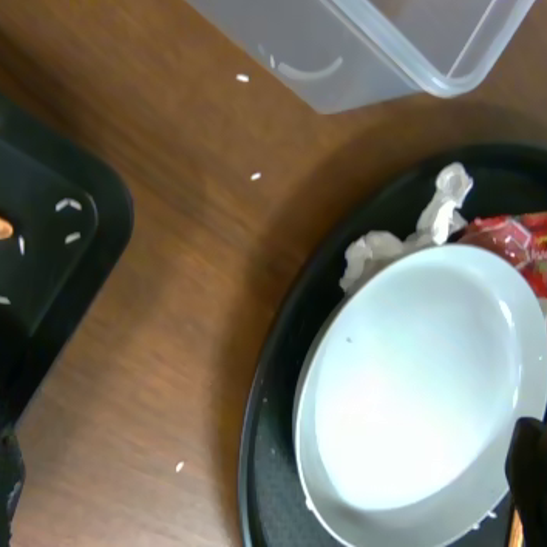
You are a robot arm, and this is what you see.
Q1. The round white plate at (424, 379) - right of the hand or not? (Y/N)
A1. Y

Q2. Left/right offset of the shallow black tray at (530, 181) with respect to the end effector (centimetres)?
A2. right: 17.7 cm

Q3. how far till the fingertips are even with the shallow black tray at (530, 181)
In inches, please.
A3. about 10.1 in

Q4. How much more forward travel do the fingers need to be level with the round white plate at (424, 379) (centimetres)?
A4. about 17.7 cm

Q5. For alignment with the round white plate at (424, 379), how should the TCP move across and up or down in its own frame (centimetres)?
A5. right: 9.6 cm, down: 12.4 cm

